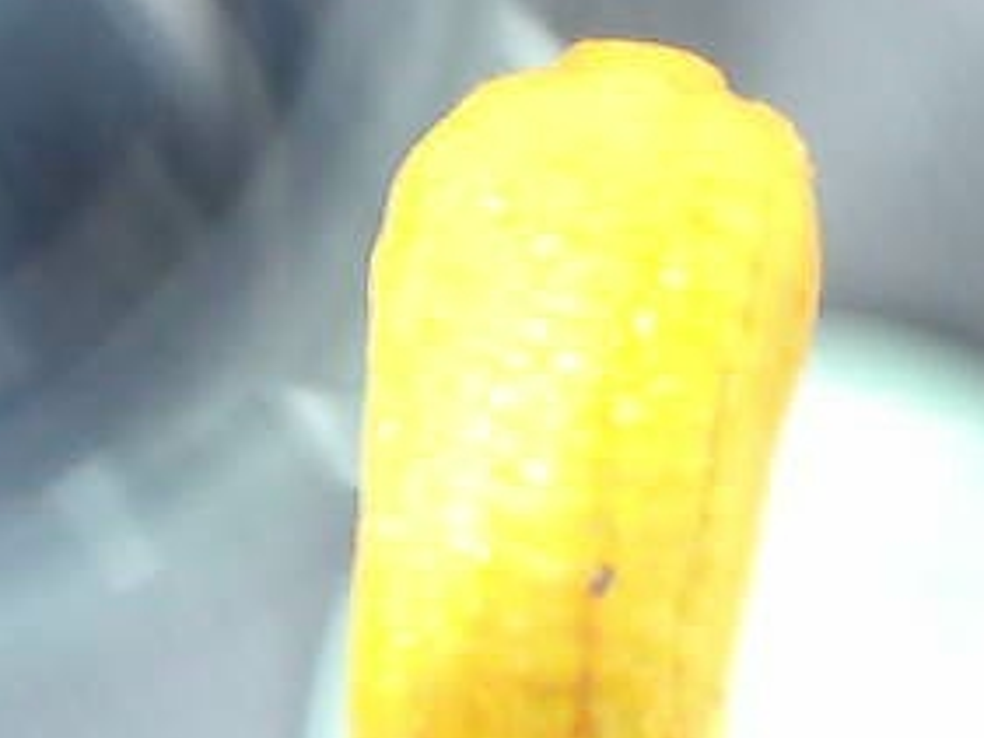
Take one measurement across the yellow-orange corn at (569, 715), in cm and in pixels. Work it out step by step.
Physical span ≈ 3.0 cm
Opposite edges: (351, 703), (712, 724)
Span in the image = √((712 - 351)² + (724 - 703)²) = 362 px
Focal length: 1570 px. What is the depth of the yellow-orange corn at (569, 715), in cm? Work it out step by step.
Distance = focal length · physical span / span in the image = 1570 · 3.0 / 362 = 13.0 cm
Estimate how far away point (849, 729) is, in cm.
35.9
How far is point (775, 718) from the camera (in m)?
0.359
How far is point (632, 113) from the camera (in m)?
0.130
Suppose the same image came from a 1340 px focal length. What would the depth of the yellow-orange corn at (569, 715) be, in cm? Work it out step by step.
Distance = focal length · physical span / span in the image = 1340 · 3.0 / 362 = 11.1 cm
